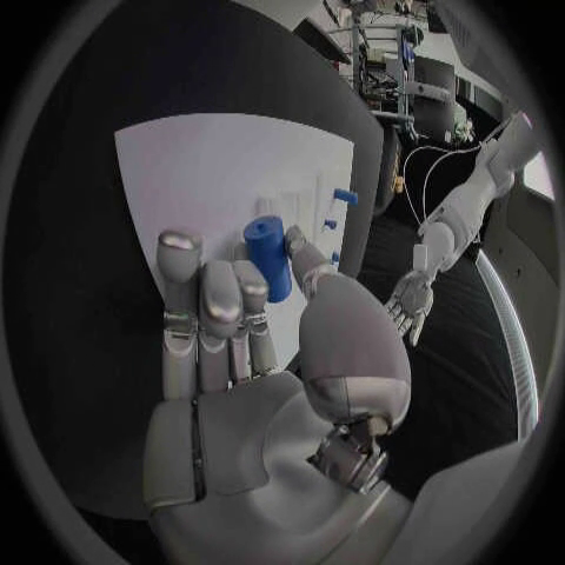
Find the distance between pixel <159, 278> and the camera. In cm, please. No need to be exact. 11 cm.
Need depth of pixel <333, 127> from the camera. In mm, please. About 209 mm.
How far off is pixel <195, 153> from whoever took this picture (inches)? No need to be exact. That's 4 in.
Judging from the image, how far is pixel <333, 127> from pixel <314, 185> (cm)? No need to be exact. Roughly 11 cm in a straight line.
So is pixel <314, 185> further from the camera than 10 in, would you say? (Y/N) N
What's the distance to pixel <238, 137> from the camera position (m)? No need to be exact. About 0.11 m from the camera.
